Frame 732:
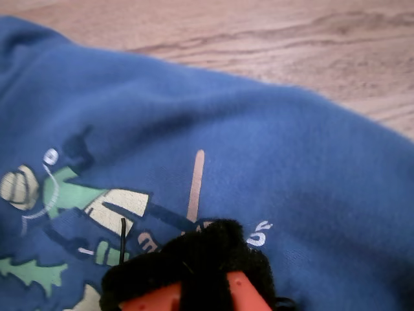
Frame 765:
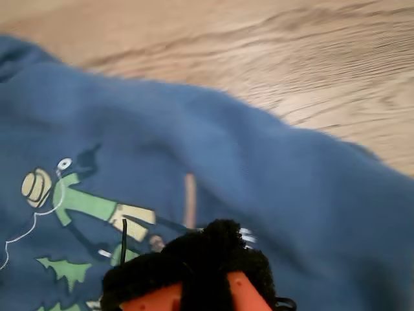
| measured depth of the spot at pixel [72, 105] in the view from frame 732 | 13 cm |
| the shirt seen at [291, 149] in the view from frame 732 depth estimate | 13 cm |
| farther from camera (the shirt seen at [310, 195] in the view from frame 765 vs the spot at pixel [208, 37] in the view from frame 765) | the spot at pixel [208, 37] in the view from frame 765 |
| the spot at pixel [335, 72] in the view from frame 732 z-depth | 15 cm |
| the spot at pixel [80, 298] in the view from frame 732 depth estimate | 12 cm |
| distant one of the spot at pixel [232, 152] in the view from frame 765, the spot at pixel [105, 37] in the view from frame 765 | the spot at pixel [105, 37] in the view from frame 765 |
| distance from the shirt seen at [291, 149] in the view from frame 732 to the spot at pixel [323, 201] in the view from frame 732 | 3 cm |
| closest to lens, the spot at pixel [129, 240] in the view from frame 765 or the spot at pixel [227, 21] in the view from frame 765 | the spot at pixel [129, 240] in the view from frame 765 |
